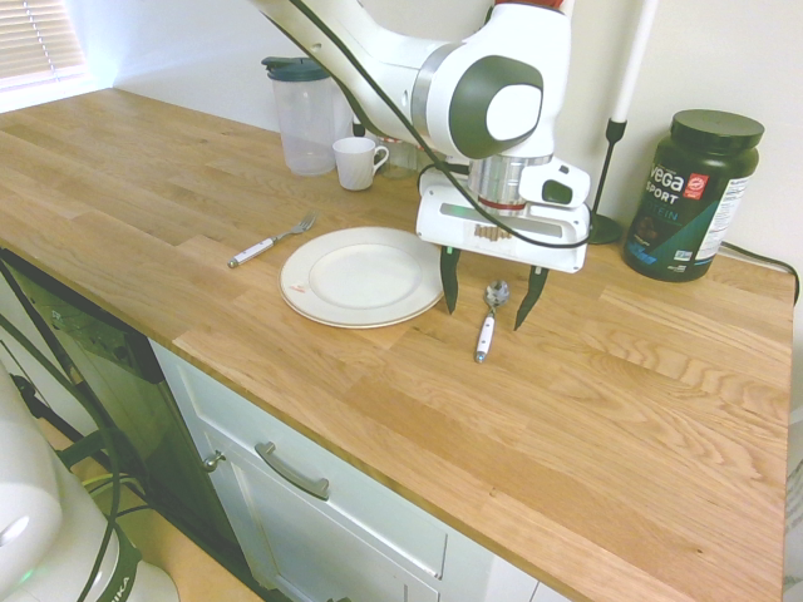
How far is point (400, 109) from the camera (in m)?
0.445
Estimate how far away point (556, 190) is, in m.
0.498
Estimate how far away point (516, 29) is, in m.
0.425
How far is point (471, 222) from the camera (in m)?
0.570
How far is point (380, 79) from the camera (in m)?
0.454
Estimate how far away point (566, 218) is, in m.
0.516
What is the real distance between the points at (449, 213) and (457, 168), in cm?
5.1
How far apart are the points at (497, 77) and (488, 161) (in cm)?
11.4
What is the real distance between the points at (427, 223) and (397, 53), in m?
0.199
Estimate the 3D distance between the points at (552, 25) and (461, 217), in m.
0.210
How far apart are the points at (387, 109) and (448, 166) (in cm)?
12.7
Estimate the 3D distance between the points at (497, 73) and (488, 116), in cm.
3.2
